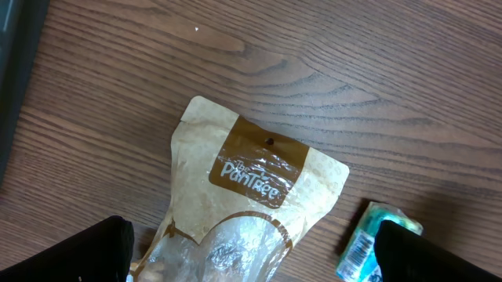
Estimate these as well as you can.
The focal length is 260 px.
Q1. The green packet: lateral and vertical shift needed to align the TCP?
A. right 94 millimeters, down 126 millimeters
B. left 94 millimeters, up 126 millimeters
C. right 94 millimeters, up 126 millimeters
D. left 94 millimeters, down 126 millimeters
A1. A

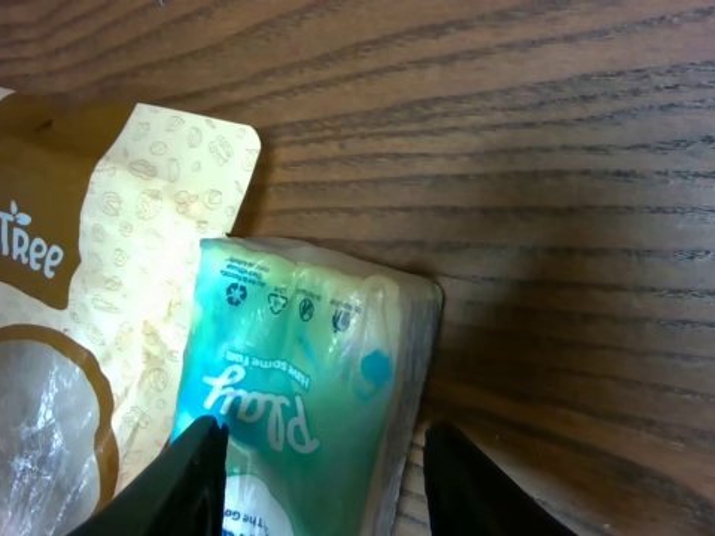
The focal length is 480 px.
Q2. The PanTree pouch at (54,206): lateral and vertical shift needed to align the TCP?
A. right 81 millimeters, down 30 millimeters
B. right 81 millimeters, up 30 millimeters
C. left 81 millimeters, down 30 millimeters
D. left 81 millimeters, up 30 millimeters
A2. D

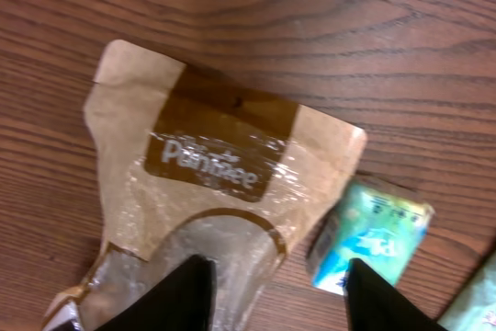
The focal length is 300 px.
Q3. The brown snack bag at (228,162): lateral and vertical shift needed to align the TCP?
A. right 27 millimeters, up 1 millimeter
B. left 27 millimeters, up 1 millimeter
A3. B

